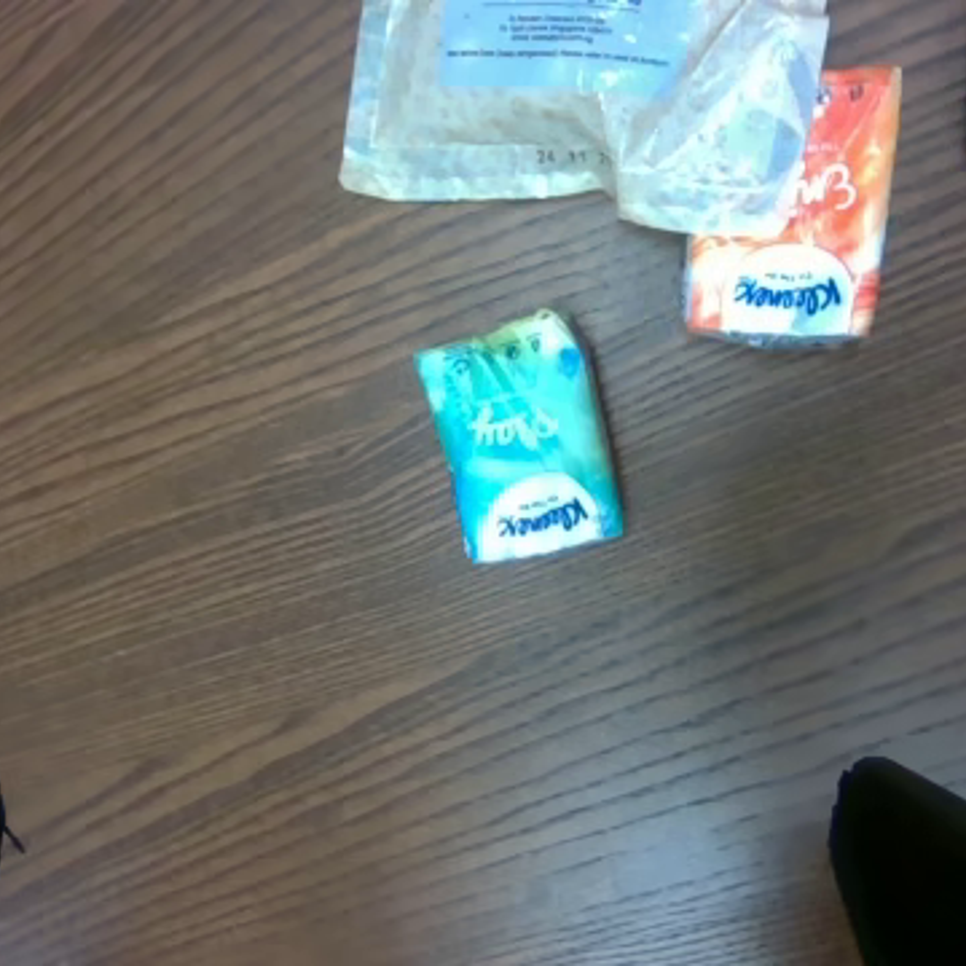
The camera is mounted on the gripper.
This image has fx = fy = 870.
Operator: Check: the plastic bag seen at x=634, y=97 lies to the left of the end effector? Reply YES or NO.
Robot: NO.
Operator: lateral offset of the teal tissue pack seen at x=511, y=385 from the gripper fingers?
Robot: 2.6 centimetres right.
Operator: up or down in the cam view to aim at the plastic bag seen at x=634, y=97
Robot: Up.
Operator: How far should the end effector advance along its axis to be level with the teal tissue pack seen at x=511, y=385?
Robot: 18.4 centimetres.
